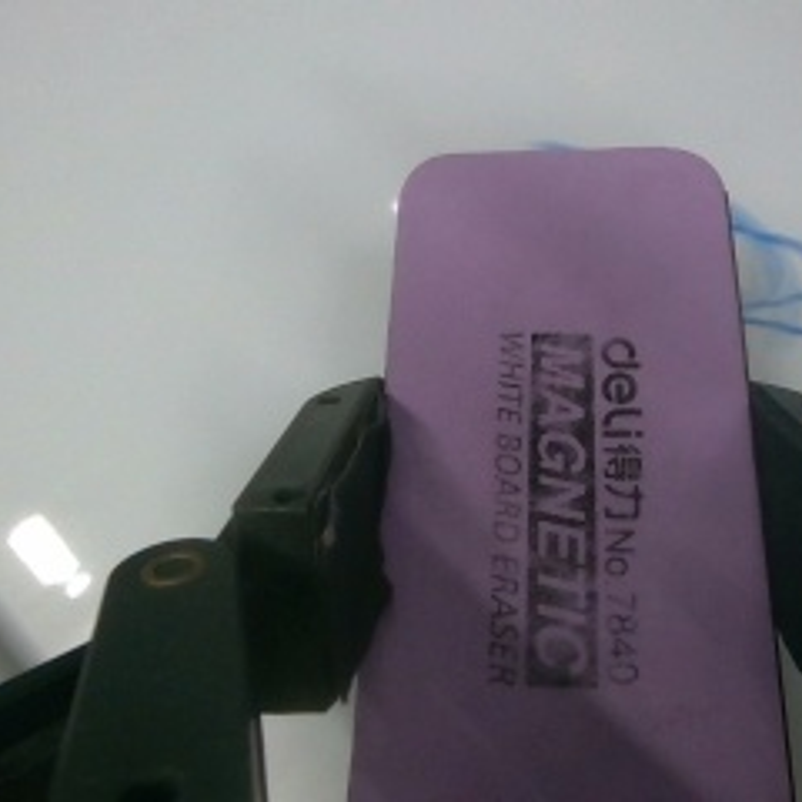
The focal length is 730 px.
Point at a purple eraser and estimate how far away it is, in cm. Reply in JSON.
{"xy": [566, 680], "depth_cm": 7.8}
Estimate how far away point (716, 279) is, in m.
0.089
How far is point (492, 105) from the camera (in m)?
0.155
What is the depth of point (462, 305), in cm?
9.1
